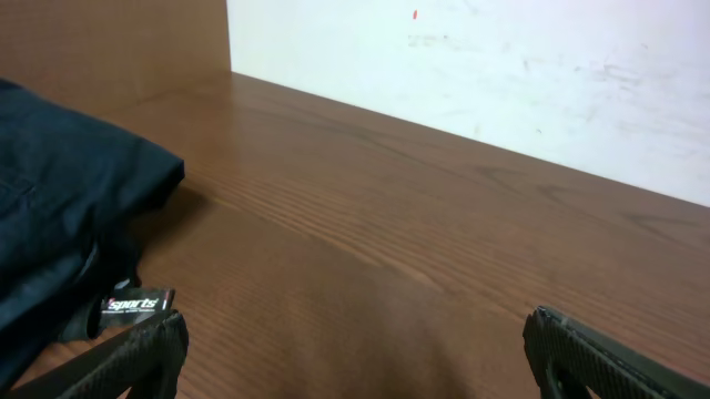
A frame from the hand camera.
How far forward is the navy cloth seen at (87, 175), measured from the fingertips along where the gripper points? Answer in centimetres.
approximately 17.0 centimetres

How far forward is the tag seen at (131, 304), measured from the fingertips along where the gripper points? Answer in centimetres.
approximately 13.8 centimetres

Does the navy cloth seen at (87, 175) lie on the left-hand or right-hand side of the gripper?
left

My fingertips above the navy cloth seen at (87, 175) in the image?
no

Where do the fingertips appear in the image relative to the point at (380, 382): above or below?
above

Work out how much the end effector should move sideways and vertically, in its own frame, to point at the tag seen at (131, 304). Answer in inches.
6.8 inches to the left, then 4.7 inches down

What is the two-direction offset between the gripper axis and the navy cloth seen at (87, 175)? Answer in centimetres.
19.7 centimetres to the left, then 2.6 centimetres down

